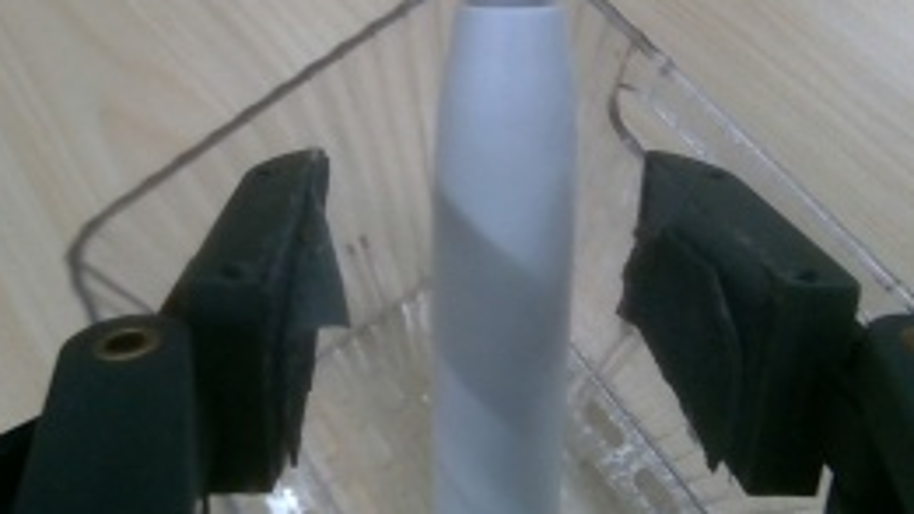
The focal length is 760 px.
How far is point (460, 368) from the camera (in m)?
0.105
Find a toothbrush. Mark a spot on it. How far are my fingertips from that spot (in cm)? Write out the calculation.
Where the fingertips would meet: pixel (472, 201), depth ≈ 11.2 cm
Toothbrush: pixel (502, 162), depth ≈ 11.4 cm
Ahead = object depth - fingertip depth = 11.4 - 11.2 = 0.2 cm
Right of the fingertips ≈ 0.5 cm
Down from the fingertips ≈ -0.6 cm
Distance = √(ahead² + right² + down²) = √(0.2² + 0.5² + (-0.6)²) = 0.8 cm
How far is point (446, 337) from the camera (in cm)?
10.7
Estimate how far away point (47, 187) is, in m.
0.240
